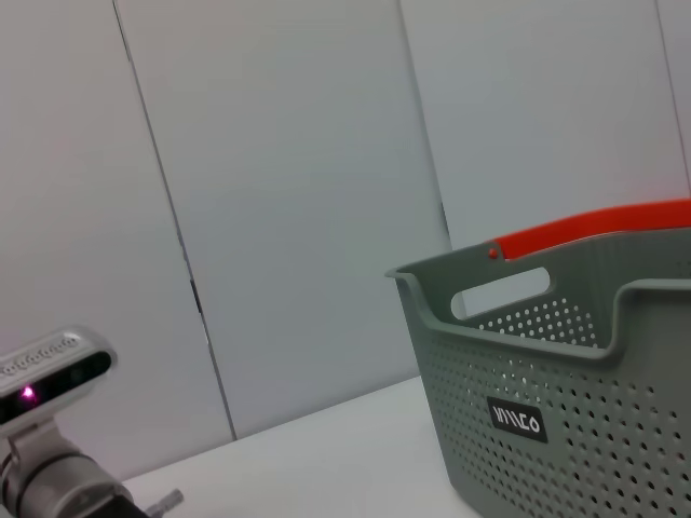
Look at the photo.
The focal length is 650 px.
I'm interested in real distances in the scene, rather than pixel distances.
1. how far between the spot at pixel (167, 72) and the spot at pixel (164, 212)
17.6 cm
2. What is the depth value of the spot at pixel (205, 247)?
85.5 cm
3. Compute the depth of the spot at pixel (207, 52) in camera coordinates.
84.9 cm
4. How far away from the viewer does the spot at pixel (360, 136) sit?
91.8 cm
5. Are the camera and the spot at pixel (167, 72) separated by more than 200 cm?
no
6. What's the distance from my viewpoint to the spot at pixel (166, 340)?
83.9 cm
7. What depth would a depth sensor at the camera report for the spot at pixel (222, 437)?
85.6 cm
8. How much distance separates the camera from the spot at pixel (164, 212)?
83.9 cm
